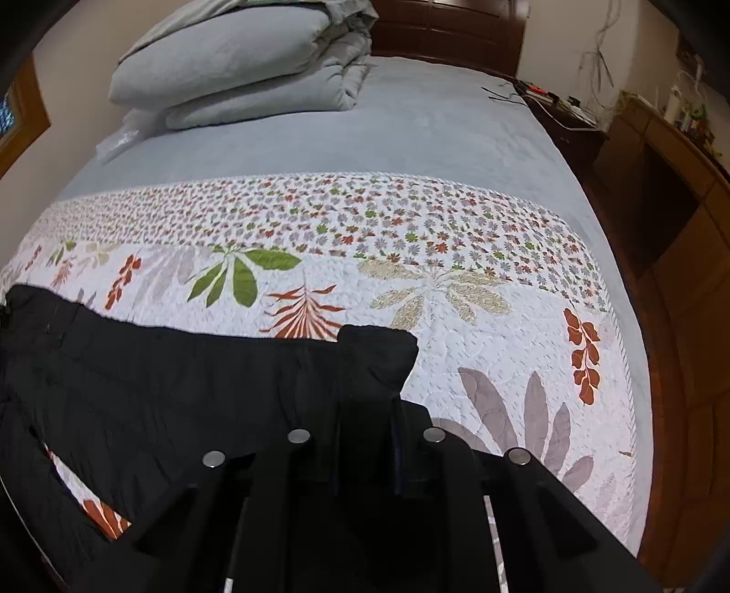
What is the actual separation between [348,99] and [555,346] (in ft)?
2.151

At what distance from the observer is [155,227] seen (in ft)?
1.164

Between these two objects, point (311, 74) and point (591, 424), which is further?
point (311, 74)

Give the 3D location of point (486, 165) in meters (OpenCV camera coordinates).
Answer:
(0.203, -0.240, 0.386)

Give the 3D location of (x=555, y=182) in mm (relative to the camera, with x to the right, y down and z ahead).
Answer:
(354, -237, 384)

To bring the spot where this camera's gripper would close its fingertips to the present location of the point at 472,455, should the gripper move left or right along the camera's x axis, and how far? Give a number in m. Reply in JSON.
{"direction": "right", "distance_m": 0.031}

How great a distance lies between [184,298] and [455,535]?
1.050ft

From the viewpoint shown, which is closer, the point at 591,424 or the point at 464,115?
the point at 591,424

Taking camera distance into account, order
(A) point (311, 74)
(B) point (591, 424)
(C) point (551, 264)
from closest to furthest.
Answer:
(B) point (591, 424)
(C) point (551, 264)
(A) point (311, 74)

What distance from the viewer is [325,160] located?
0.395 metres

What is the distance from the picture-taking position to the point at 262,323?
243 mm

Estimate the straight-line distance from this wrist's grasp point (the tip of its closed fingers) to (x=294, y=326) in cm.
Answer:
12.9

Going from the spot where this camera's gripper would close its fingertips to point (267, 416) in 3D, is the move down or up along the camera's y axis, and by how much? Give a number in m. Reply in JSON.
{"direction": "down", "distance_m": 0.043}

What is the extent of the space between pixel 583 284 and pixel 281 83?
0.699 m

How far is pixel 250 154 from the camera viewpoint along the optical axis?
43.8cm

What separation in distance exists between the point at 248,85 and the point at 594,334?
805mm

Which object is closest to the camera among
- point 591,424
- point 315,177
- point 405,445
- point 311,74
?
point 405,445

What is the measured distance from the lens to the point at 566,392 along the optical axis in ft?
0.633

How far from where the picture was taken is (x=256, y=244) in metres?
0.302

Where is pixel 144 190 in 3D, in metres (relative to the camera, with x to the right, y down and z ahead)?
(-0.474, -0.263, 0.427)

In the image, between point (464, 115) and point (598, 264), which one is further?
point (464, 115)

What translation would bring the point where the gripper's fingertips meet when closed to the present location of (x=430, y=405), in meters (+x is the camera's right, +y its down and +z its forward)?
(0.049, 0.033, 0.068)

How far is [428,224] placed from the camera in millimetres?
300

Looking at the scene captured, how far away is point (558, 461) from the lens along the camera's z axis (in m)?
0.162

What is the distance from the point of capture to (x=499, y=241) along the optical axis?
0.288 meters

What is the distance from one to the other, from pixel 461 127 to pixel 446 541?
638mm

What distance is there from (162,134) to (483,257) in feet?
3.208
